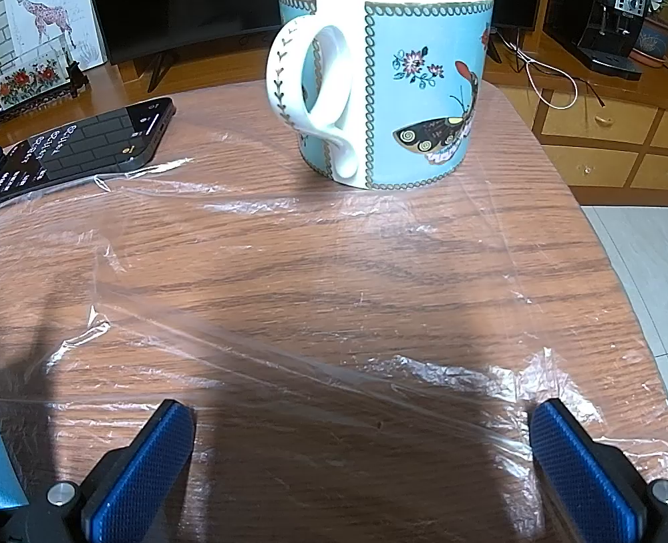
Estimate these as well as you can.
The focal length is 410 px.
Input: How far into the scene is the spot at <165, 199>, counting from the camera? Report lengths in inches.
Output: 7.0
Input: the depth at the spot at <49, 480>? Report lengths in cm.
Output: 10.0
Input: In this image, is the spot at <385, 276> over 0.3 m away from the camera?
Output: no
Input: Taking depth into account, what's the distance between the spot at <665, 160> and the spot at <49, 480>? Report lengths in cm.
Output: 171.5
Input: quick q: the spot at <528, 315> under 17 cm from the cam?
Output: yes
